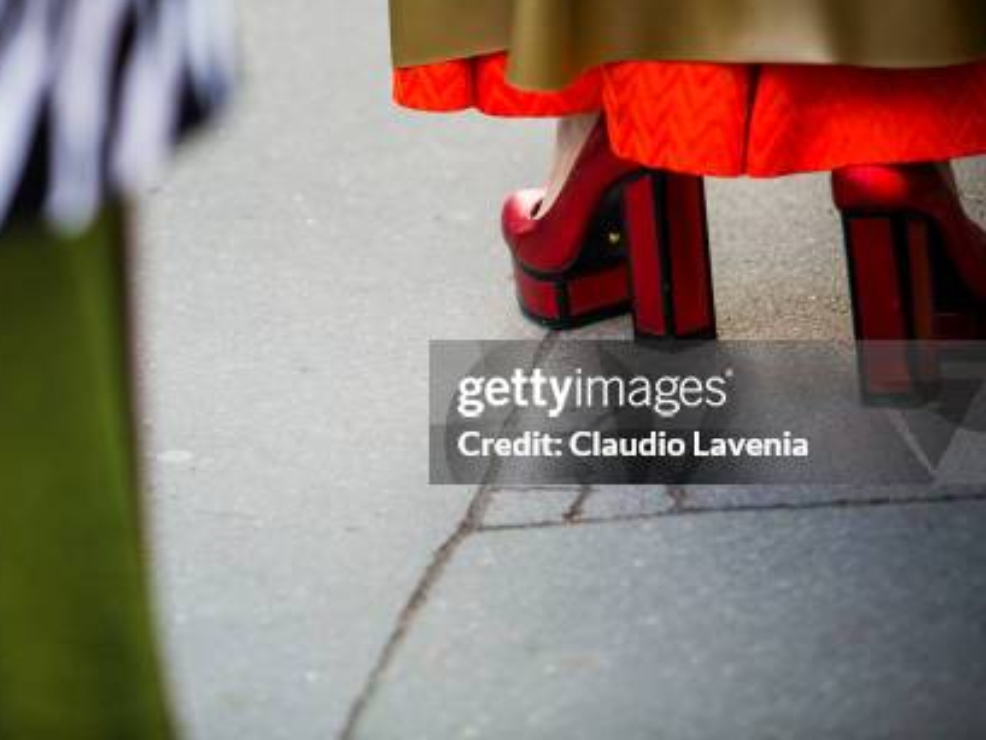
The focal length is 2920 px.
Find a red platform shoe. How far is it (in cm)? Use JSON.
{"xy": [914, 271], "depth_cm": 231.5}
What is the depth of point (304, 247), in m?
2.772
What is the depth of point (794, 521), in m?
2.283
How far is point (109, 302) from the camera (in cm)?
144.3
